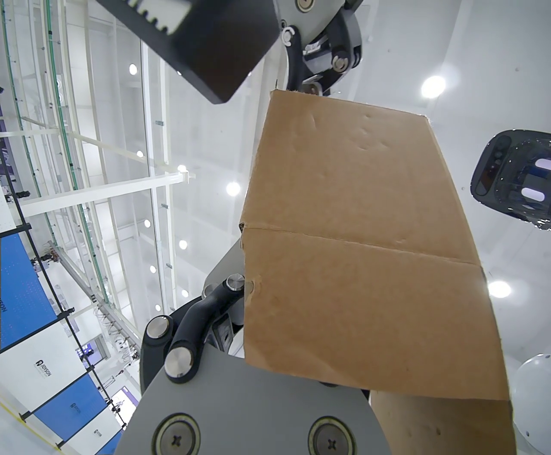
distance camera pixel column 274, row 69 That's 104.3 in.
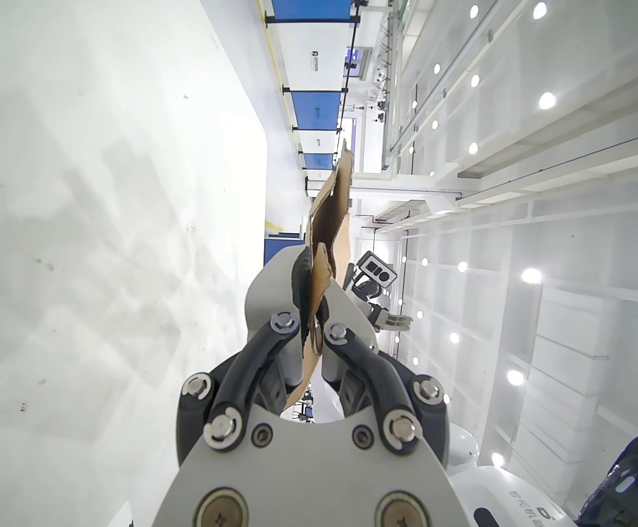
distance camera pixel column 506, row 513 That's 11.0 in.
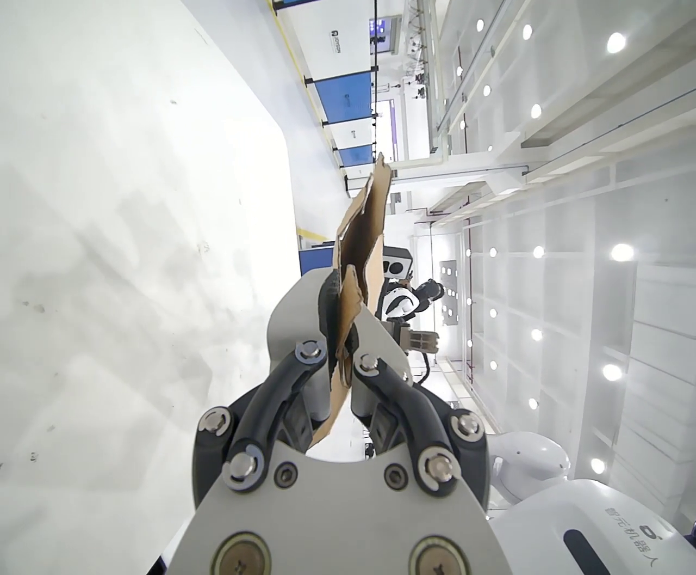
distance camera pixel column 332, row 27 That's 113.4 in.
